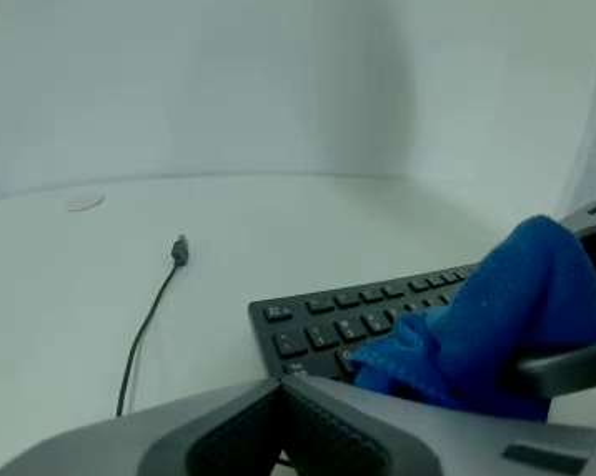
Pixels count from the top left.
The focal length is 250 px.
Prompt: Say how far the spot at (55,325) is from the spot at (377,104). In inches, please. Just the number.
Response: 23.3

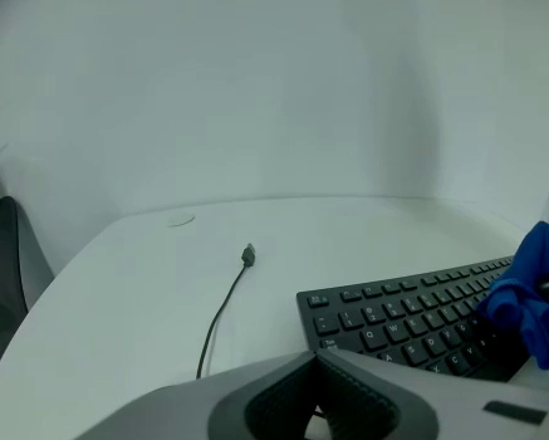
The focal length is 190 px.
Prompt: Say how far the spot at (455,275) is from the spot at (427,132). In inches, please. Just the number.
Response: 18.9

